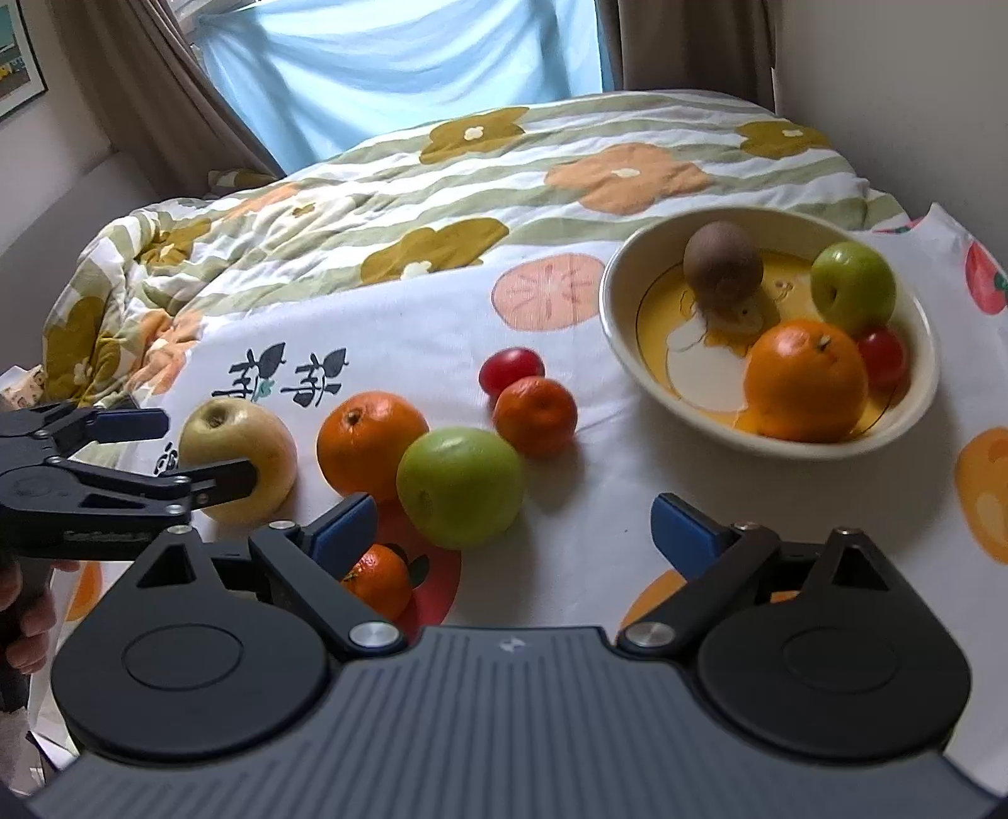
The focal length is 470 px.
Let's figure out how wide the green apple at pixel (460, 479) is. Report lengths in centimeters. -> 5.5 cm
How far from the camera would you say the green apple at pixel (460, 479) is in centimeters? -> 18.3 cm
